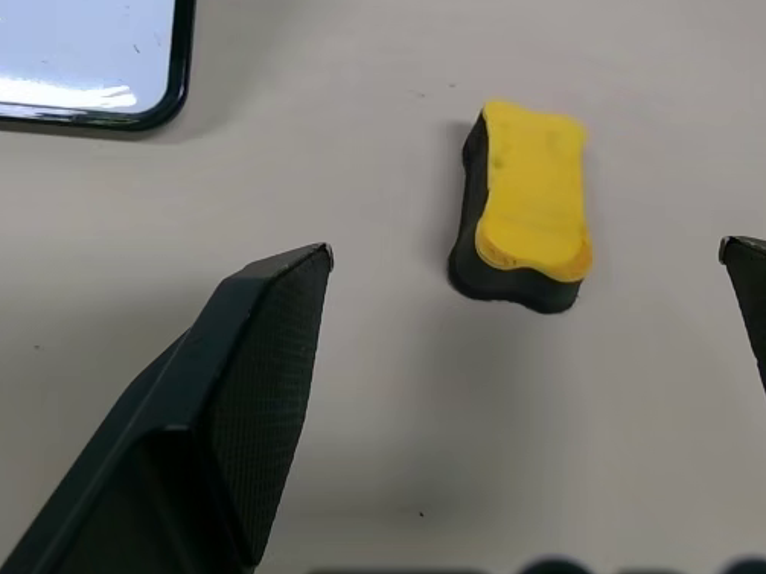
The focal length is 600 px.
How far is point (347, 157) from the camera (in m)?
0.17
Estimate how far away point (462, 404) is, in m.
0.13
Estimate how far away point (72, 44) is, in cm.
15.6
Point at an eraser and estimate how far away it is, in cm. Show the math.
Location: (526, 207)
Opposite edges: (463, 199), (586, 215)
Apparent span = sqrt((586 - 463)**2 + (215 - 199)**2) = 124 px
Actual span ~ 3.1 cm
Distance = focal length * actual span / apparent span = 600 * 3.1 / 124 = 15.0 cm
